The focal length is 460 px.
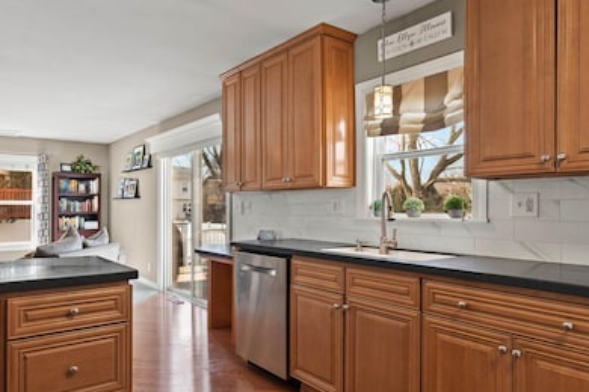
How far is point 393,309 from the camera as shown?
2346 mm

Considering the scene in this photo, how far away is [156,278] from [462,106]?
5164mm

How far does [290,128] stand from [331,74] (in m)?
0.49

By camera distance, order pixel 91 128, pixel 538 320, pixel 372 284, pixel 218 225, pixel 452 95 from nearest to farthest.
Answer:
pixel 538 320 < pixel 372 284 < pixel 452 95 < pixel 218 225 < pixel 91 128

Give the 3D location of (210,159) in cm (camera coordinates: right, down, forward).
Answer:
(-103, -45, 549)

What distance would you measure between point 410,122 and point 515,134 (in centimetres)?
100

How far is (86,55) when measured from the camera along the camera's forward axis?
3.66m

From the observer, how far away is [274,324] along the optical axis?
3110 mm

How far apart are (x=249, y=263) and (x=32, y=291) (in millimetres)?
1762

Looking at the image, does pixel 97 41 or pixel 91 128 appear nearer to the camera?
pixel 97 41

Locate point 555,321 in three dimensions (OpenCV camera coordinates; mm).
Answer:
(953, 468, 1771)

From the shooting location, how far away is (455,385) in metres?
2.08

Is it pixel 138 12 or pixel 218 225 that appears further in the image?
pixel 218 225

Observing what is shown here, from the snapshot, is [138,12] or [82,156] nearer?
[138,12]

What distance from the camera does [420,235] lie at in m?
3.00

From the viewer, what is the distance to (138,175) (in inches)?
281

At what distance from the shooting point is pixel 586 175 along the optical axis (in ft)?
7.14

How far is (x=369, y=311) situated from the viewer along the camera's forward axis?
97.6 inches

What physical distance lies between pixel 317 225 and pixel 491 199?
1450mm

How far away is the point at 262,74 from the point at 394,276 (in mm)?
2129

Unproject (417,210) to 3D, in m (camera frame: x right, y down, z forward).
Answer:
(0.77, 0.09, 3.00)

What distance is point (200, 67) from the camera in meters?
4.11

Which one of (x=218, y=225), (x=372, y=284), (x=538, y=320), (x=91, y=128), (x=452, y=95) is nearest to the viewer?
(x=538, y=320)
